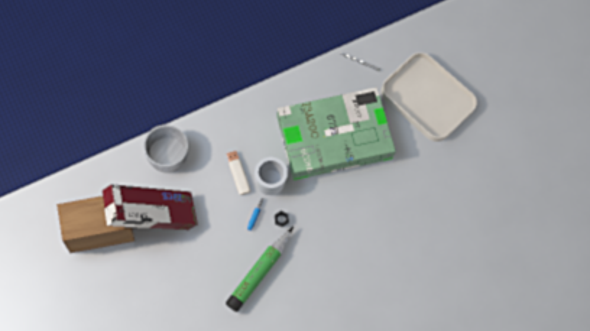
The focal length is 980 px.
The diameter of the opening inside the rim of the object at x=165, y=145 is 0.047 m.
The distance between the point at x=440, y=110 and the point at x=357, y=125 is 0.109 m.
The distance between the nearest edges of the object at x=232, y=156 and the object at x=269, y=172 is 0.008 m.
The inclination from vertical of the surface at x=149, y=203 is 50 degrees.
